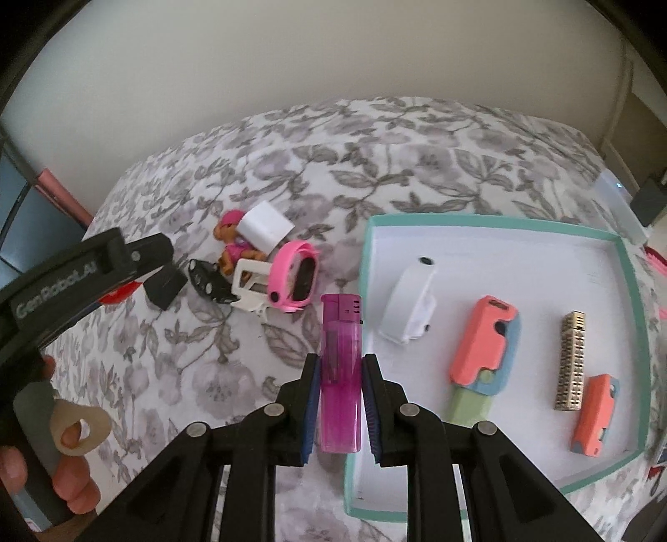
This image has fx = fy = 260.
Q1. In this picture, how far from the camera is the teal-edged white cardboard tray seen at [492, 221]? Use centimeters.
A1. roughly 18.6cm

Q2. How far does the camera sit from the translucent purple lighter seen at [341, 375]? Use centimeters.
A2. roughly 11.4cm

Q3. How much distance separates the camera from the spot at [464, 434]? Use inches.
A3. roughly 2.6in

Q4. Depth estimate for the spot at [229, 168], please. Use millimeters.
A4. roughly 342mm

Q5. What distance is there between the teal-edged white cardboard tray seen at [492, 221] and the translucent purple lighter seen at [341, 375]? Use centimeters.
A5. roughly 17.9cm

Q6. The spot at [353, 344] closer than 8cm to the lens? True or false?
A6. false

